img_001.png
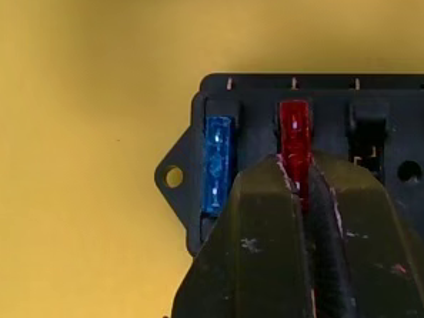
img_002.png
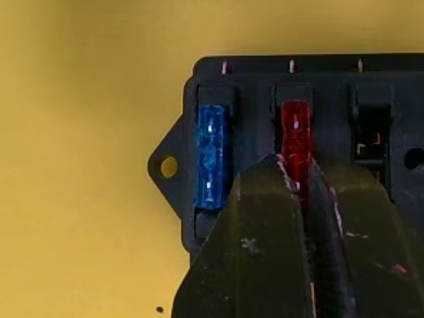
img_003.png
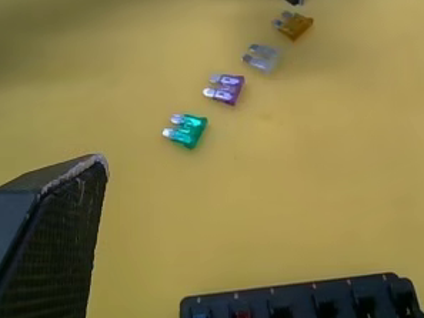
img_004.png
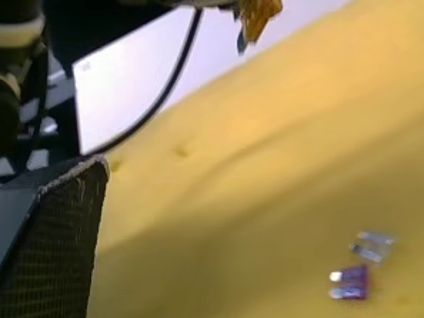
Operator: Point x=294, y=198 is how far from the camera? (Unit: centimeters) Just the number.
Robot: 35.2
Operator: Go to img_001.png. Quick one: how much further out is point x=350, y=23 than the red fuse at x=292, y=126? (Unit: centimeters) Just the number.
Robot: 3.4
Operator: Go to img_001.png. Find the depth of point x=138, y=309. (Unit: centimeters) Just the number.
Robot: 14.0
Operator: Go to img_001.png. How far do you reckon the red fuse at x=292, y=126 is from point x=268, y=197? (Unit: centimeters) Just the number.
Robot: 3.4
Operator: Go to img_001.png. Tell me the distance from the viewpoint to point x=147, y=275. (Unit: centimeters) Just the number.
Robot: 14.1
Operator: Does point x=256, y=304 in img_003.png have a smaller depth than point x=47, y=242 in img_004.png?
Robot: no
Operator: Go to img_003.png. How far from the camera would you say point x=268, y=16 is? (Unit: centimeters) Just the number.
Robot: 31.8
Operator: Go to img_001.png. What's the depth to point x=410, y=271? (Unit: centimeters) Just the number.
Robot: 6.5
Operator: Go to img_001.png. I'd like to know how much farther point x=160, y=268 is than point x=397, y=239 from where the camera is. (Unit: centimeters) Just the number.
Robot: 7.2
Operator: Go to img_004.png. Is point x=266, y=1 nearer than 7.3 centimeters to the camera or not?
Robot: no
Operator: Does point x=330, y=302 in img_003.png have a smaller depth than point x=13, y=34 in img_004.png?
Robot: yes
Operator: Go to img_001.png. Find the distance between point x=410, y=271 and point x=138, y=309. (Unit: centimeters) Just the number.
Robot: 8.9
